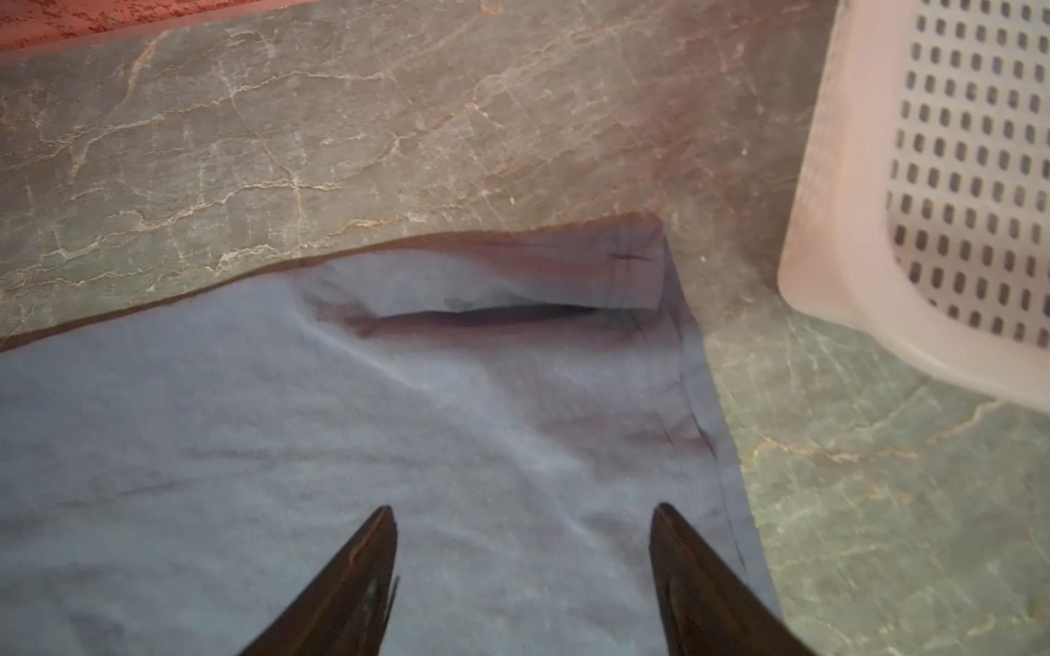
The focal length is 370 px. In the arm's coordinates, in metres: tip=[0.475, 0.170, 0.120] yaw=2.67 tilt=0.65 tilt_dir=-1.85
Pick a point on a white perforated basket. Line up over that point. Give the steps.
White perforated basket: at (937, 170)
Spot straight below the gripper: (542, 457)
Error right in the picture: about 0.203 m
Error up in the picture: about 0.134 m
Picture right, in the arm's axes = (cos(yaw), sin(yaw)) = (cos(2.67), sin(2.67)) = (-0.891, 0.454)
Picture up, in the arm's axes = (-sin(yaw), cos(yaw)) = (-0.454, -0.891)
Move = error right * picture right + error up * picture up = 0.203 * (-0.891, 0.454) + 0.134 * (-0.454, -0.891) = (-0.242, -0.027) m
New position = tip + move = (0.475, 0.170) + (-0.242, -0.027) = (0.233, 0.143) m
Length of the move = sqrt((-0.242)^2 + (-0.027)^2) = 0.244 m
Already lined up (within 0.02 m)? 0.244 >= 0.02, so no
